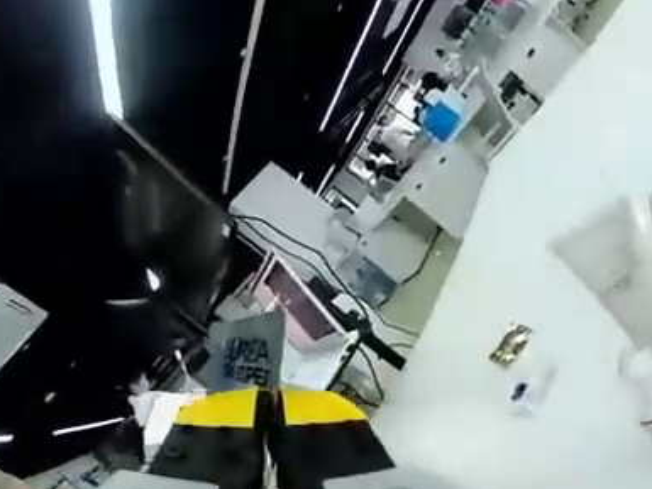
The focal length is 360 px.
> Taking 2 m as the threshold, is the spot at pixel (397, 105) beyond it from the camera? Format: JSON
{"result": true}
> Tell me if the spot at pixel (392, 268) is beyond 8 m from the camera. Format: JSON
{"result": false}
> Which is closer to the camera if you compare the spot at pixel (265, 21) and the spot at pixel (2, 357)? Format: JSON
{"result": "spot at pixel (2, 357)"}
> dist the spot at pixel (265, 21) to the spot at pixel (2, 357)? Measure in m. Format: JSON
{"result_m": 3.92}
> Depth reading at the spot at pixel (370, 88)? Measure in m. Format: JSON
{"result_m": 5.36}
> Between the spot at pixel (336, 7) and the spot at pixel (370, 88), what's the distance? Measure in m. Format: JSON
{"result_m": 1.92}
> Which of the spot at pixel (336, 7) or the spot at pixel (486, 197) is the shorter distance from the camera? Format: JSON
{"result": "spot at pixel (486, 197)"}
